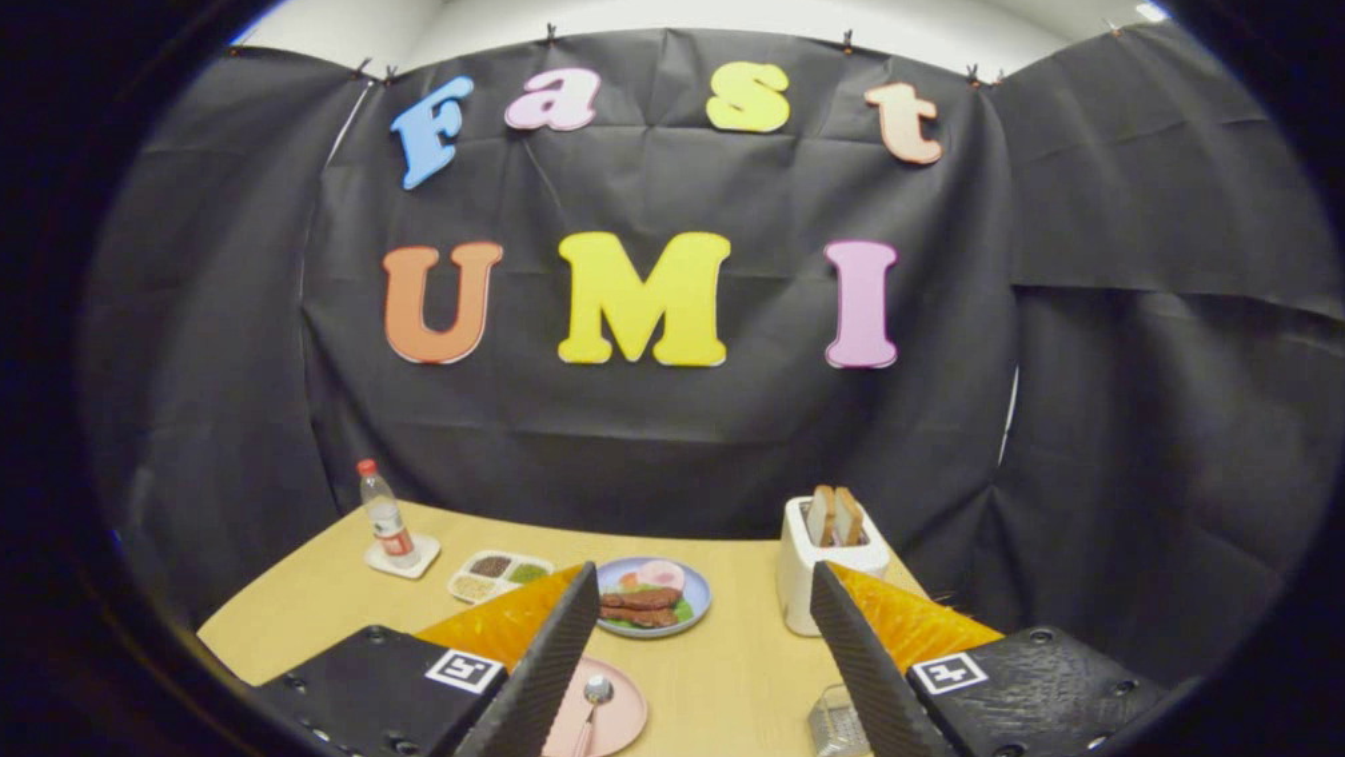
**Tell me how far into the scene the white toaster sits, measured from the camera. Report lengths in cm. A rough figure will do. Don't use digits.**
Fifty-one centimetres

